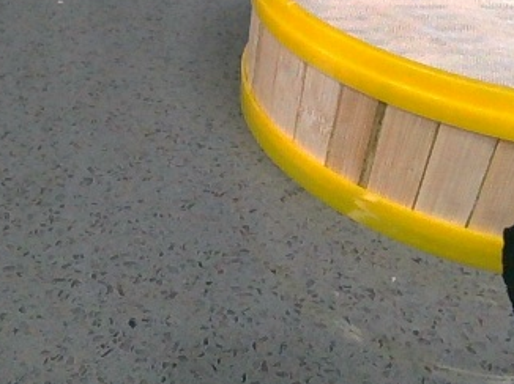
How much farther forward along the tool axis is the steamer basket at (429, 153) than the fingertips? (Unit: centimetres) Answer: 9.3
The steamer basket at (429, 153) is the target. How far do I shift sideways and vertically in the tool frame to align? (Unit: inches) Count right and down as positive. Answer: +2.9, +1.7
